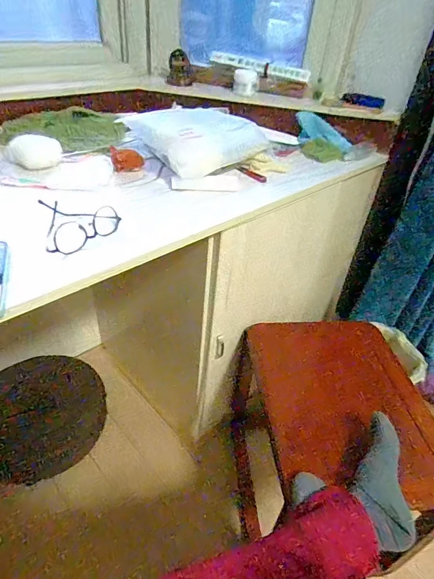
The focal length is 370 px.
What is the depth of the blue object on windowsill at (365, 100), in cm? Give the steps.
Edges: (341, 96), (384, 104)
True size ≈ 12.1 cm
Apparent size = √((384 - 341)² + (104 - 96)²) = 44 px
Depth = focal length × true size / apparent size = 370 × 12.1 / 44 = 101.8 cm
